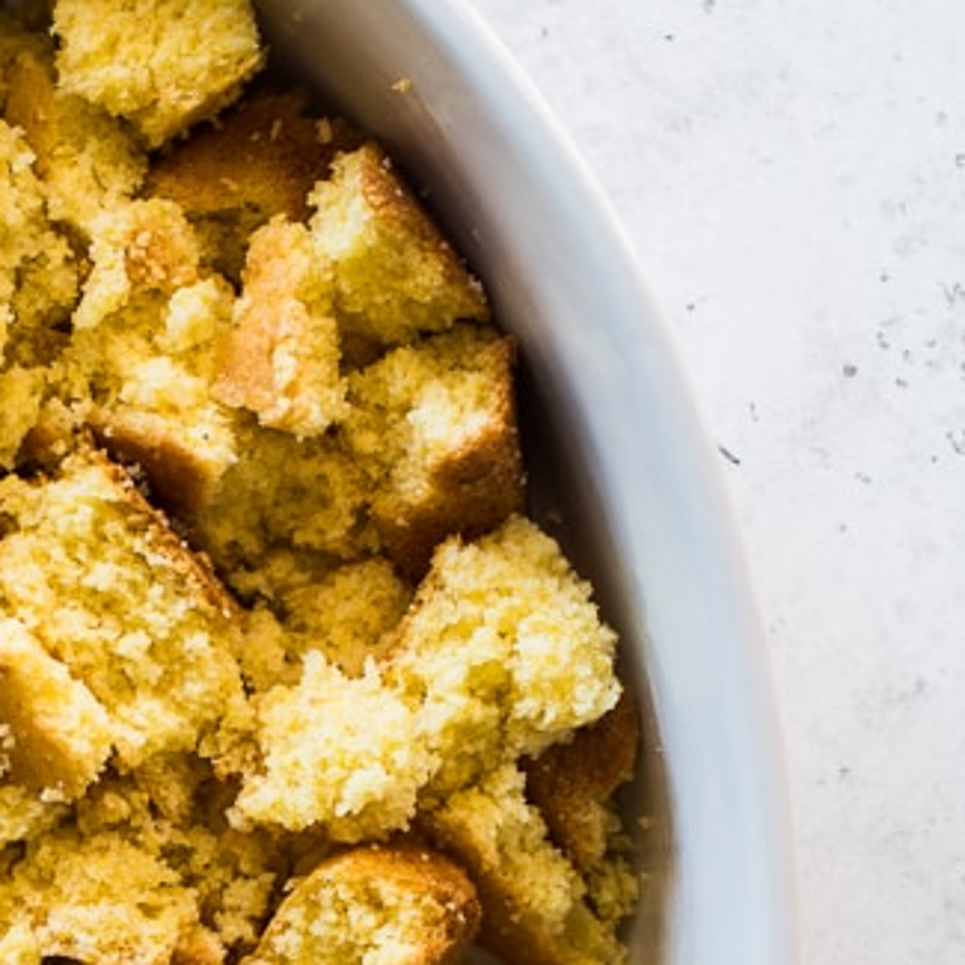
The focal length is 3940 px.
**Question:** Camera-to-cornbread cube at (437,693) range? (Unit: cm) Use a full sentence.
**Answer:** The cornbread cube at (437,693) is at a depth of 50.9 cm.

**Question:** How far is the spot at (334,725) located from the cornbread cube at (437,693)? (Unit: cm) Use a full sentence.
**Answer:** As the crow flies, the spot at (334,725) to the cornbread cube at (437,693) is 1.4 cm.

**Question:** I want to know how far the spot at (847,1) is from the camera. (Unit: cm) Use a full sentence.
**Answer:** From where the picture was taken, the spot at (847,1) is about 57.6 cm away.

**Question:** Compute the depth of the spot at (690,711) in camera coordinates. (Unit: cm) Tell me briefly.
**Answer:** The spot at (690,711) sits 50.6 cm from the camera.

